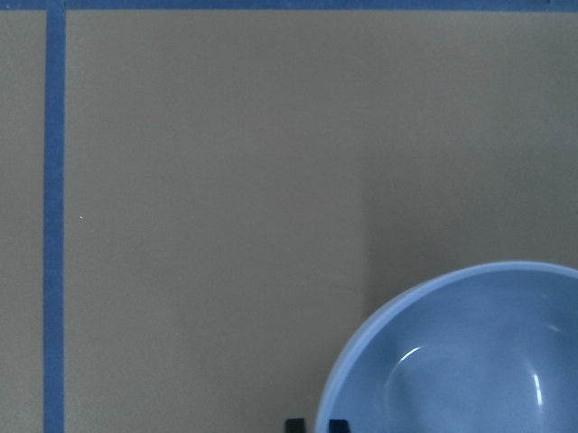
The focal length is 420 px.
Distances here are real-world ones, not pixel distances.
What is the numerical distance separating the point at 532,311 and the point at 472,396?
52 millimetres

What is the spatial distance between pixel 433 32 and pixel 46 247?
0.234 m

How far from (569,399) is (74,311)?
0.251 meters

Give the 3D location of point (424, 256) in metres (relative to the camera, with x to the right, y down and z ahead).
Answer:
(0.072, 0.020, 0.222)

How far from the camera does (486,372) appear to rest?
8.27 inches

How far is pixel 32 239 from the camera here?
8.36 inches

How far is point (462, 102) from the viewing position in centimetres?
22.7

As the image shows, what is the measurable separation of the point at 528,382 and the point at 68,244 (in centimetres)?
24.3

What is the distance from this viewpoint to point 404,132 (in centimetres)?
22.5

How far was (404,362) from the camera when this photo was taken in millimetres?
208

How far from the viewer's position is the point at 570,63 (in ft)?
0.759

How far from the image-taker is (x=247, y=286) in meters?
0.217

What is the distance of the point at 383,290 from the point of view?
22.0cm

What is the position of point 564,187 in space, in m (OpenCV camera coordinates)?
(0.150, -0.017, 0.228)

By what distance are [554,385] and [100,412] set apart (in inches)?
8.96

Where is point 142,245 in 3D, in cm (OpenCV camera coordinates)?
(-7.5, 1.4, 21.5)

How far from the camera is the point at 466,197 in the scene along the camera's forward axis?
0.225 m

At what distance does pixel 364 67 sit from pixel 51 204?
0.178 m
